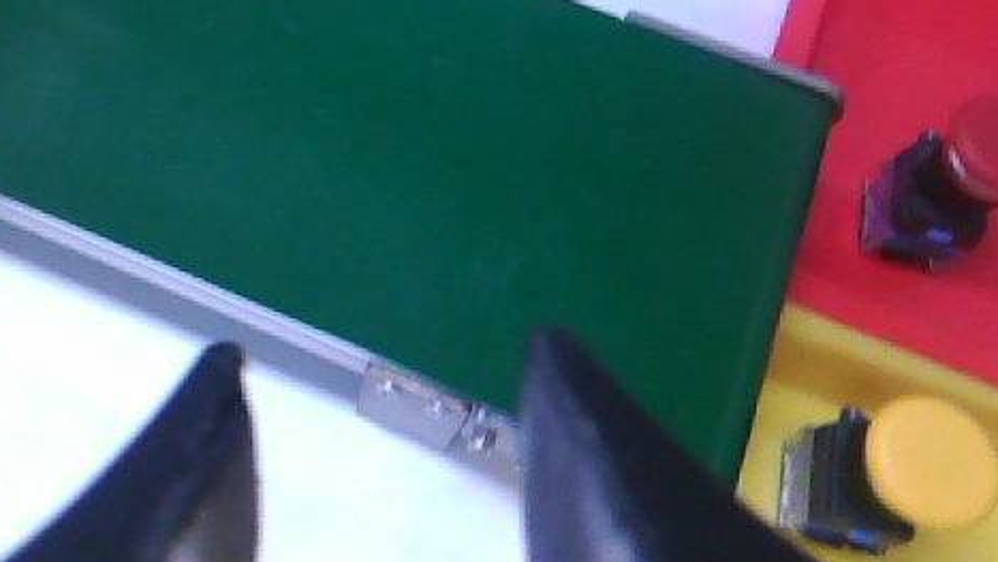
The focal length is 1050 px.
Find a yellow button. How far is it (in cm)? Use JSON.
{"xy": [930, 458], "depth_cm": 30.2}
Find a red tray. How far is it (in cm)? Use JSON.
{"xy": [930, 3], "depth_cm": 46.4}
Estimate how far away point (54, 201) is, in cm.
32.6
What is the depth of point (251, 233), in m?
0.326
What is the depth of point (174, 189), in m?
0.331
